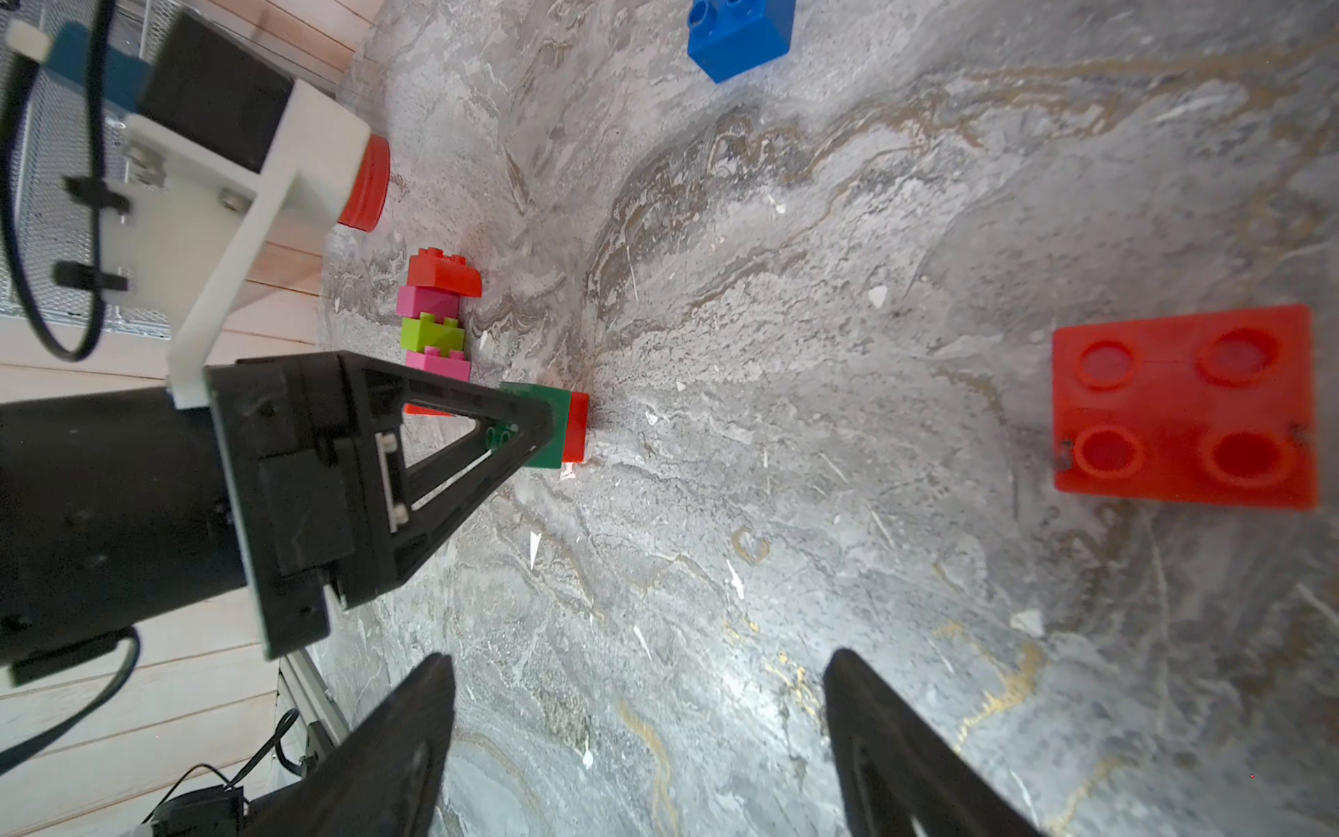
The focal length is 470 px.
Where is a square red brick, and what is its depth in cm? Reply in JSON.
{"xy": [1184, 406], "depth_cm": 8.4}
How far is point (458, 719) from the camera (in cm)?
30.5
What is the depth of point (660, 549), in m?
0.195
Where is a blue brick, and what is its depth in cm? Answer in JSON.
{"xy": [738, 33], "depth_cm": 16.2}
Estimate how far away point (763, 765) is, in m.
0.158
